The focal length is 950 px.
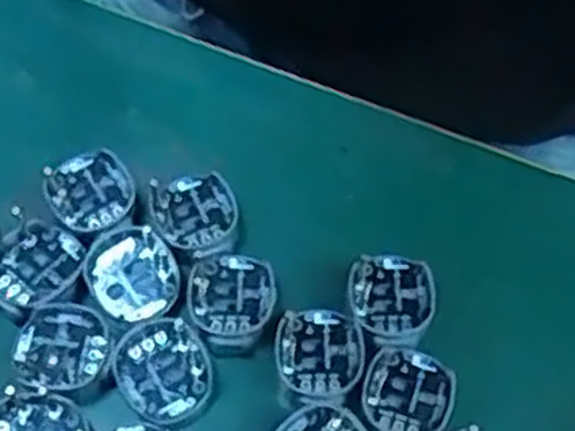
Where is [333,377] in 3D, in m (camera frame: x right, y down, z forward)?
(0.013, 0.045, 0.269)

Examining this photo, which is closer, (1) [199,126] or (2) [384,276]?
(2) [384,276]

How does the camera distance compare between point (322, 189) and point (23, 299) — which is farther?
point (322, 189)

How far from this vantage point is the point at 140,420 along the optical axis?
26.3cm

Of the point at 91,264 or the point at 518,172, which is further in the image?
the point at 518,172

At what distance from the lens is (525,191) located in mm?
310

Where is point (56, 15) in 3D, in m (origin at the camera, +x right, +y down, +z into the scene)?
(-0.081, -0.070, 0.334)

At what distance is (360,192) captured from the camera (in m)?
0.31

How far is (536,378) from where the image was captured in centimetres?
29.7

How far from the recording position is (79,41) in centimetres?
33.2

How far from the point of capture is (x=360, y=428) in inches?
10.34

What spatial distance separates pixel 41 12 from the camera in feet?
1.09

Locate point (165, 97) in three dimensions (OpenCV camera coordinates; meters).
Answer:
(-0.041, -0.040, 0.325)

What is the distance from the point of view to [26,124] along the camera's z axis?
316 mm

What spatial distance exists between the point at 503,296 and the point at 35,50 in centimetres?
17.8

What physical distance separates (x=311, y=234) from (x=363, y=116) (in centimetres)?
4.7

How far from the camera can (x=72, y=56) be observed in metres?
0.33

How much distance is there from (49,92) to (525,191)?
0.533 ft

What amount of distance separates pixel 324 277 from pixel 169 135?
72mm

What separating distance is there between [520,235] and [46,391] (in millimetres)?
154
